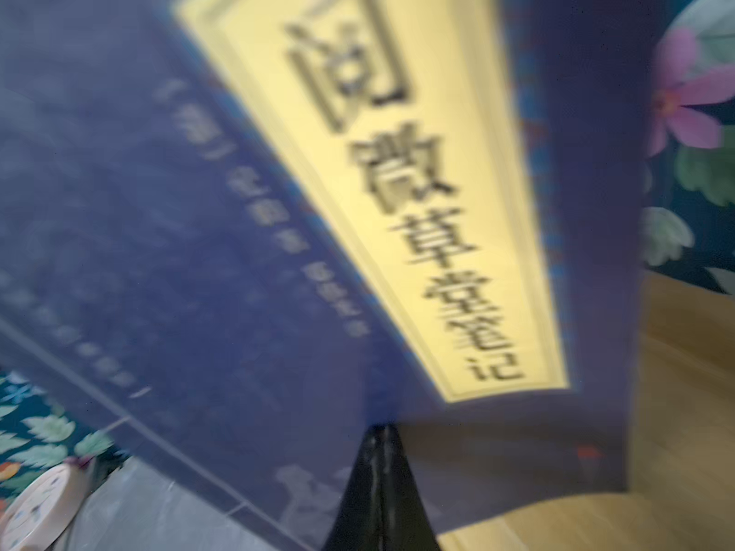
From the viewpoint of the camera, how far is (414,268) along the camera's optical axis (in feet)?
0.197

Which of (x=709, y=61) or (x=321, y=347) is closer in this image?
(x=321, y=347)

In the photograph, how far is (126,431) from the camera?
0.087 metres

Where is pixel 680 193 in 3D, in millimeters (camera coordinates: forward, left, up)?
(210, -221, 55)

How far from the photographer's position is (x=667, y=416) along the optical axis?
12.6 centimetres

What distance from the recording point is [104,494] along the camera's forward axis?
0.550 meters

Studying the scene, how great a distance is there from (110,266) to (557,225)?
8.5 centimetres

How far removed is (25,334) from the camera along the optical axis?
7.0cm

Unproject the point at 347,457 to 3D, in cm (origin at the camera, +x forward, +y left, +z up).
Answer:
(9.8, 0.6, -5.2)

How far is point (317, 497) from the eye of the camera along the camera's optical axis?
0.362 feet

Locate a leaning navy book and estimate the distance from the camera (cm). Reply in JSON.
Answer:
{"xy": [250, 285], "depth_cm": 6.4}

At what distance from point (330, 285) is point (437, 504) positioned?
0.099 metres

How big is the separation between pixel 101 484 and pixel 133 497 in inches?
5.32

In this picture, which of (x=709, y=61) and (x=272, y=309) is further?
(x=709, y=61)

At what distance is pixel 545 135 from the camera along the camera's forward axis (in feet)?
0.155

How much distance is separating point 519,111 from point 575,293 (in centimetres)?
3.7

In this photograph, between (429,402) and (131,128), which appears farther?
(429,402)

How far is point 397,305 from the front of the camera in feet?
0.213
